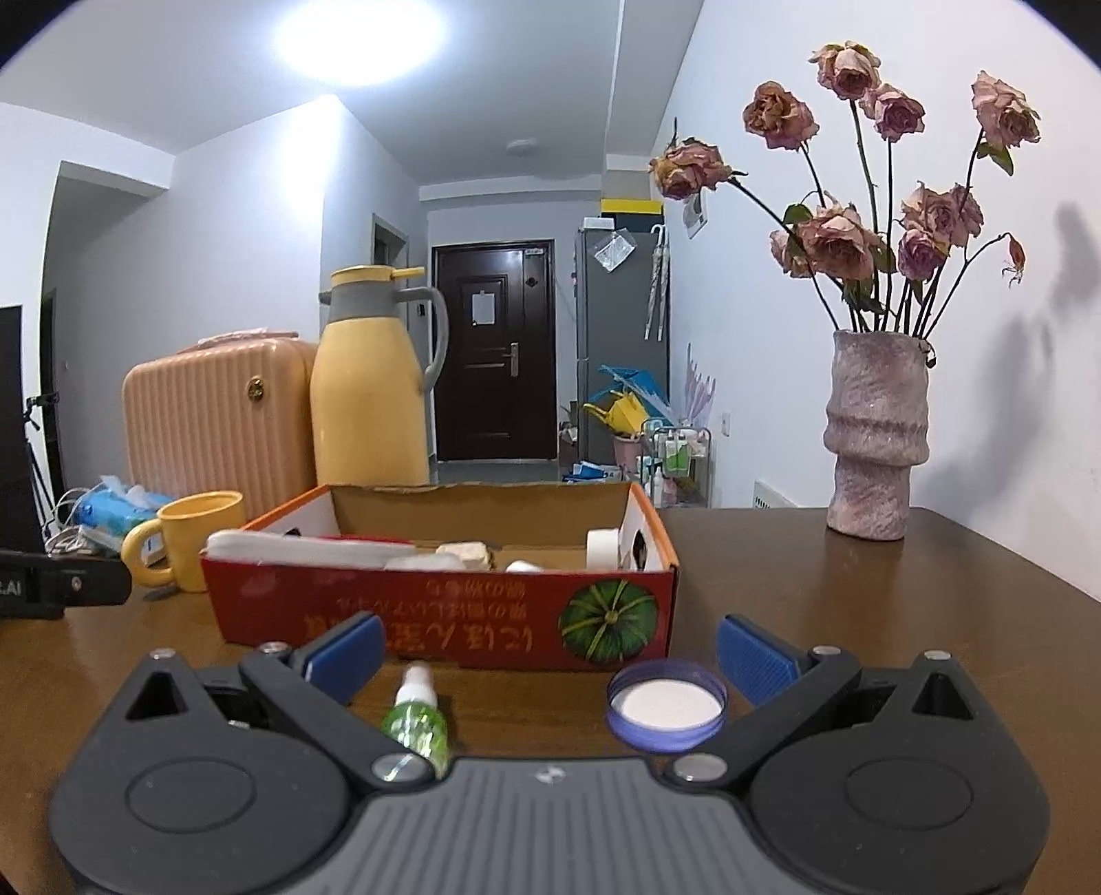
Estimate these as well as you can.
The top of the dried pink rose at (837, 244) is 33.3 cm above the table.
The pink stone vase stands 23.0 cm high.
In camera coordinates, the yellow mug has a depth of 38.3 cm.
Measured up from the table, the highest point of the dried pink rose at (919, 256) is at 33.7 cm.
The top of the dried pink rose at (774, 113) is 47.6 cm above the table.
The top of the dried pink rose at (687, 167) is 39.8 cm above the table.
